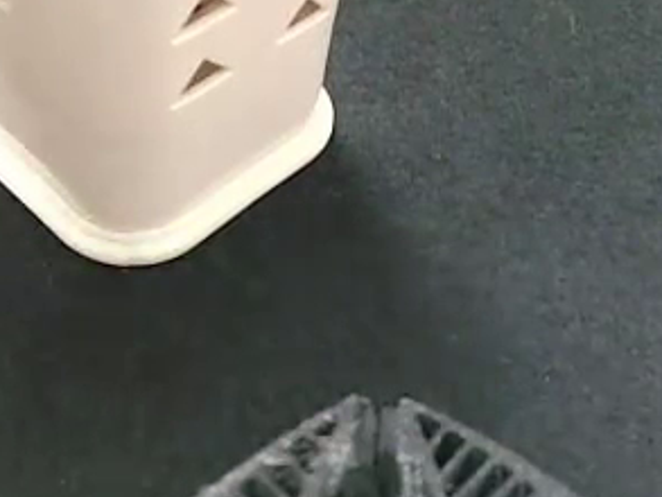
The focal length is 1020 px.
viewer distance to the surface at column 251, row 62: 0.187 m
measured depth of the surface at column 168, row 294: 0.199 m
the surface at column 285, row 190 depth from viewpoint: 0.215 m
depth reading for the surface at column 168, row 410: 0.187 m
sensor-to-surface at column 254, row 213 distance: 0.211 m
